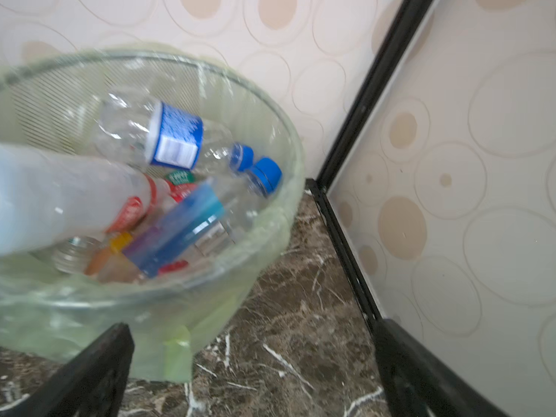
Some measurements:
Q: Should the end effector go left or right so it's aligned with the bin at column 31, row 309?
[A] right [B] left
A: [B] left
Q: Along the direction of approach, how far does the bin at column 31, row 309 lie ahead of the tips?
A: 1.2 centimetres.
